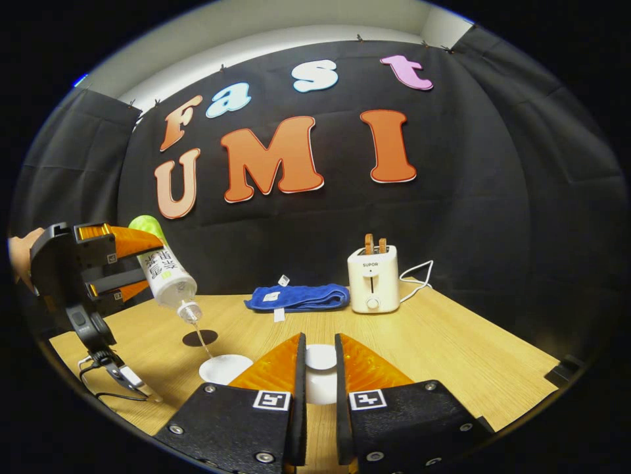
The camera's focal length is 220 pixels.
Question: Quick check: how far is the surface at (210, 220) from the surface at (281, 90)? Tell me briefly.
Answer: Somewhere around 649 mm.

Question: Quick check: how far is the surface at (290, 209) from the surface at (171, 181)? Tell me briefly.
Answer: Somewhere around 576 mm.

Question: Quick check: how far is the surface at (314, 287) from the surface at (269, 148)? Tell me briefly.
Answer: Somewhere around 540 mm.

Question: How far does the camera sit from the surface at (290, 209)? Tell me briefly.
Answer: Somewhere near 656 mm.

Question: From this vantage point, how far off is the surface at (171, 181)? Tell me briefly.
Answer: The camera is 723 mm from the surface at (171, 181).

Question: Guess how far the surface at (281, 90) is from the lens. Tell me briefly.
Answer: Its depth is about 637 mm.

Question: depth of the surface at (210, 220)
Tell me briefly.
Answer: Maybe 705 mm.

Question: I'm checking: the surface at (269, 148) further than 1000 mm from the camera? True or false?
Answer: False.

